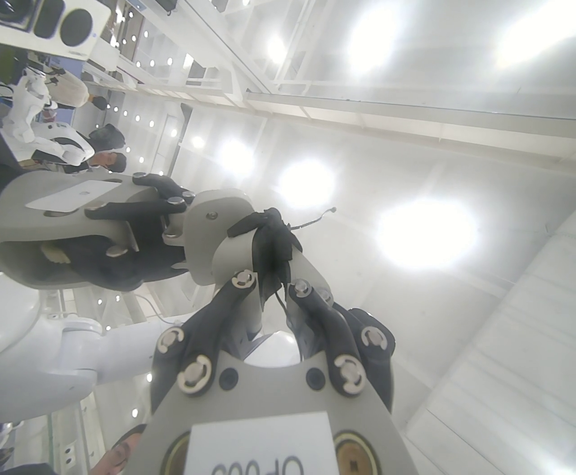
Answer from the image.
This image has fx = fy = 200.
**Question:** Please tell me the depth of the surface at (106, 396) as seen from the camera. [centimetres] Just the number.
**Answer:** 441.2

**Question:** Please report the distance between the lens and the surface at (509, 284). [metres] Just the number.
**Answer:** 3.811

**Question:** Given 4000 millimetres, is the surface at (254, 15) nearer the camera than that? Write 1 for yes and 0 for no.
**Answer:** 0

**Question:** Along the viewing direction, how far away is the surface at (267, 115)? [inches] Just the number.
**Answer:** 240.9

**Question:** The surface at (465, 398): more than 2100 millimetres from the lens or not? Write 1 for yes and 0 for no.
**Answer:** 1

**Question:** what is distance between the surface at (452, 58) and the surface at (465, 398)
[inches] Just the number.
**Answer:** 256.4

